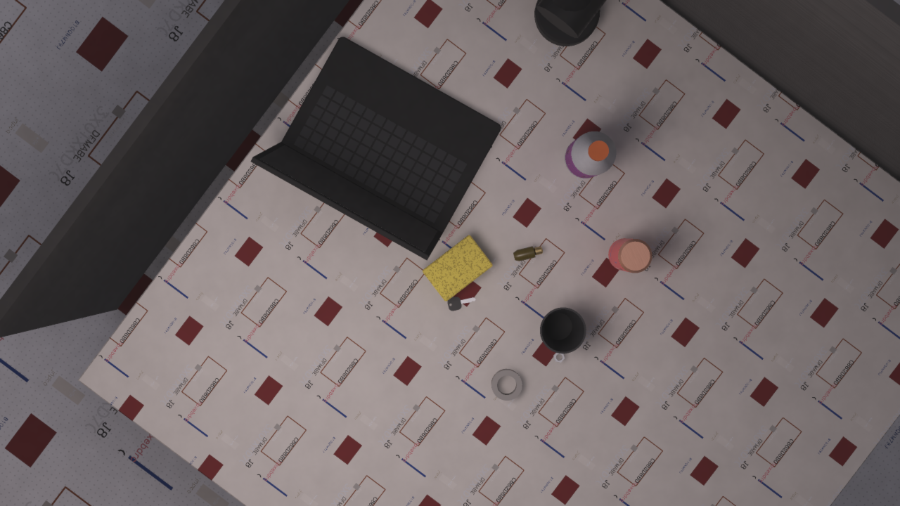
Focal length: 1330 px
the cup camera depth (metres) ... 2.18
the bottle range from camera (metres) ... 1.98
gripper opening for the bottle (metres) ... 0.06
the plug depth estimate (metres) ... 2.17
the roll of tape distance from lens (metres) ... 2.17
